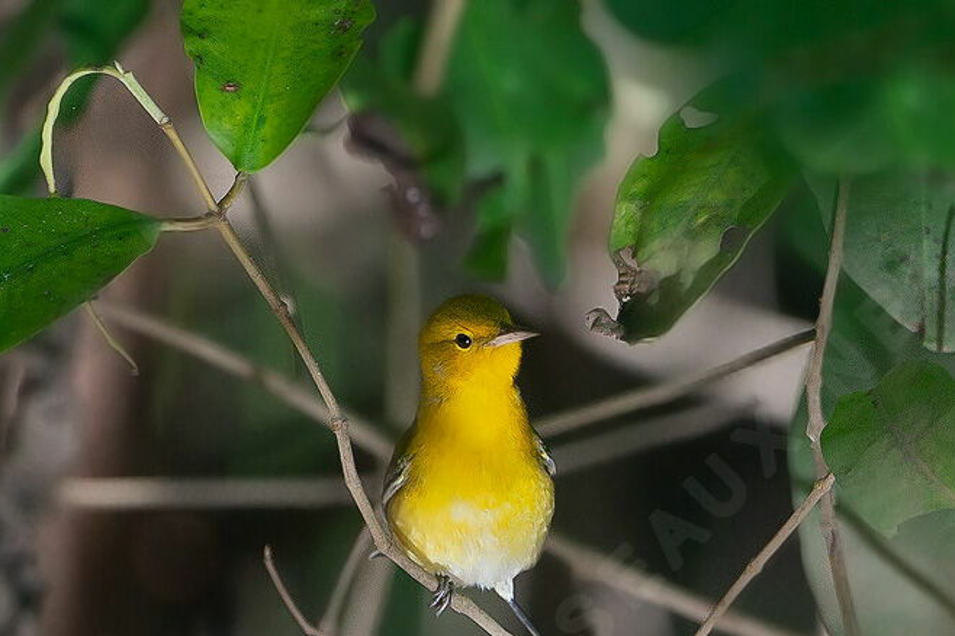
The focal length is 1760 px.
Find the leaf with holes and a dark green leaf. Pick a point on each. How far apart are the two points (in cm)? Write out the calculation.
Leaf with holes: at (691, 212), depth ≈ 48.5 cm
Dark green leaf: at (920, 552), depth ≈ 53.9 cm
Offset in the image plane ≈ 11.8 cm
Depth offset = 53.9 - 48.5 = 5.4 cm
Straight-line distance = √(offset in the image plane² + depth offset²) = √(11.8² + 5.4²) = 13.0 cm
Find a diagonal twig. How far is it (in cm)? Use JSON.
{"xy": [852, 626], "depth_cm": 50.0}
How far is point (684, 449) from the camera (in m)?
0.668
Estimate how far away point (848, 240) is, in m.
0.470
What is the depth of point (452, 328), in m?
0.563
